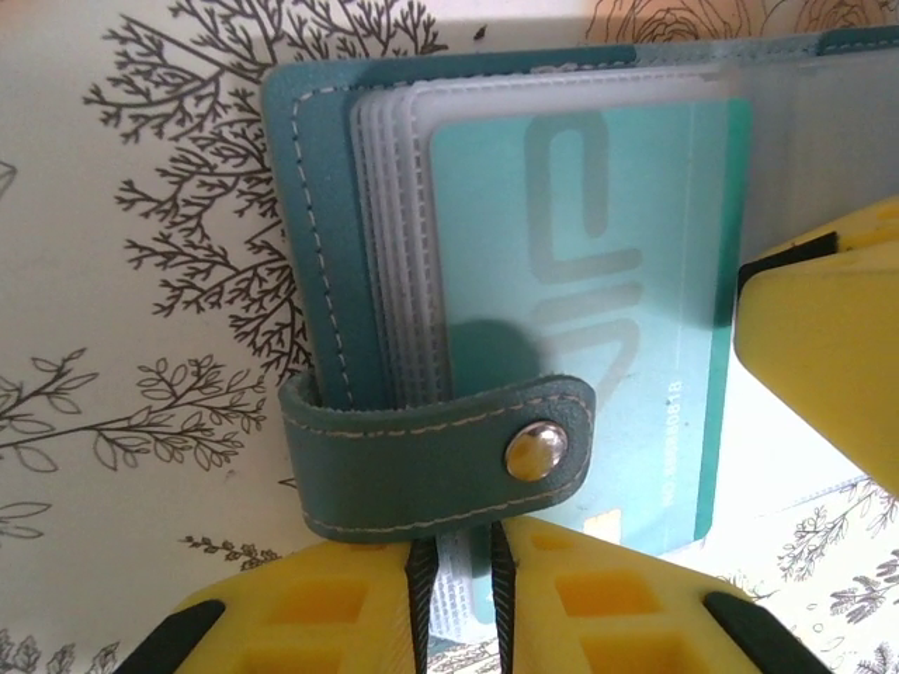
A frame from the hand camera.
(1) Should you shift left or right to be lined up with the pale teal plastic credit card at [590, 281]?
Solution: right
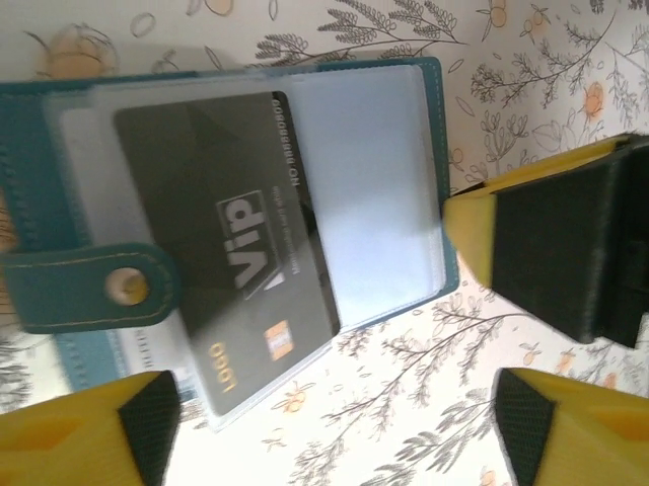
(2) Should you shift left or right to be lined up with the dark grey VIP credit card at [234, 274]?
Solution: left
